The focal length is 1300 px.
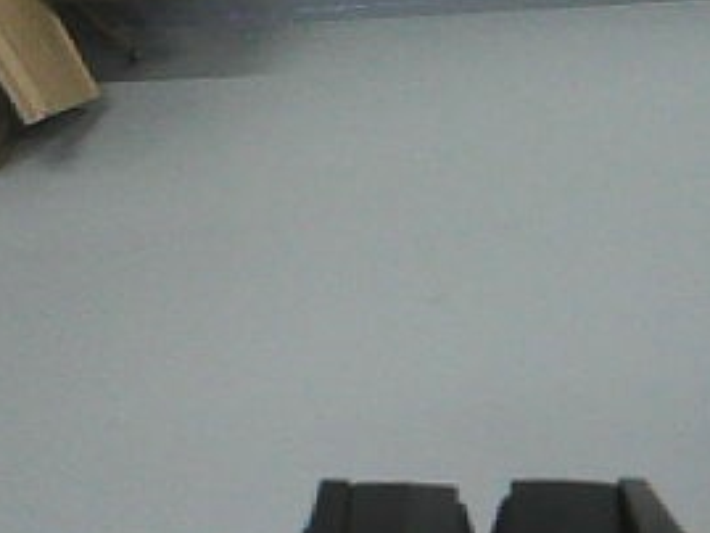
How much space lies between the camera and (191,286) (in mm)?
1797

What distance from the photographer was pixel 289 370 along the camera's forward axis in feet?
5.332

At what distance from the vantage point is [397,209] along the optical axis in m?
1.919

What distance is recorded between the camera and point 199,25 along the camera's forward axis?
252.4 centimetres

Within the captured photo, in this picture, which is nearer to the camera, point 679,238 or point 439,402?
point 439,402

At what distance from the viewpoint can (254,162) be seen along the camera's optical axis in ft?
6.797

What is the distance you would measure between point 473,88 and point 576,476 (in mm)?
998

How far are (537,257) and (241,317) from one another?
1.344ft

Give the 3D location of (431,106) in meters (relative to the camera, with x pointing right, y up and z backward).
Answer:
(0.128, 0.269, -2.191)

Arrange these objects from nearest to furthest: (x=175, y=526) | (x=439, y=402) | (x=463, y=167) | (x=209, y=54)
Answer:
1. (x=175, y=526)
2. (x=439, y=402)
3. (x=463, y=167)
4. (x=209, y=54)

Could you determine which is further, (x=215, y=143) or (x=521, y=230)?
(x=215, y=143)

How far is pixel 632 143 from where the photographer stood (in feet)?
6.671

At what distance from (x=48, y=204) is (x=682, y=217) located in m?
0.936

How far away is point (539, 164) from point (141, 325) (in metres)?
0.661

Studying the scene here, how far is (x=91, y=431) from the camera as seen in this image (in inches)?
61.47

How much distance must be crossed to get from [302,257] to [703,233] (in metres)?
0.564

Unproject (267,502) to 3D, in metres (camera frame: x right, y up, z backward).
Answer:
(-0.092, -0.254, -1.436)

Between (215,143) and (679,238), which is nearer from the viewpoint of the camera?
(679,238)

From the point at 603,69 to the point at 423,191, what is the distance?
0.504 metres

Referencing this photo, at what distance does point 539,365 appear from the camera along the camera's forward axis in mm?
1589

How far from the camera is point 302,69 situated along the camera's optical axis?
2.342 meters

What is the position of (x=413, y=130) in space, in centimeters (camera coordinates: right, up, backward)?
(9.4, 22.2, -212.5)

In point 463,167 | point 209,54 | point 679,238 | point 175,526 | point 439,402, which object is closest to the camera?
point 175,526
